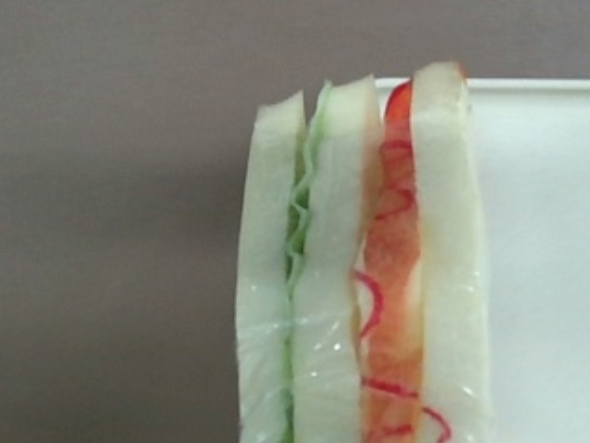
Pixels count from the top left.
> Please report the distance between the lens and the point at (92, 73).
Looking through the camera, the point at (92, 73) is about 0.307 m away.
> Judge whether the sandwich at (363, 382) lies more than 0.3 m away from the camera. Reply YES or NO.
NO
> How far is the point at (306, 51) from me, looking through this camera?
The z-distance from the camera to the point at (306, 51) is 0.282 m.
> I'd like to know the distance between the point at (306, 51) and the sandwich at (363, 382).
A string stretched from the point at (306, 51) to the sandwich at (363, 382) would measure 0.180 m.
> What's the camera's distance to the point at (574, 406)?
From the viewpoint of this photo, the point at (574, 406) is 0.274 m away.
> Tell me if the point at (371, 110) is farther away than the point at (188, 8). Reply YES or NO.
NO
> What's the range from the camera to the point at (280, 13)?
Looking through the camera, the point at (280, 13) is about 0.282 m away.
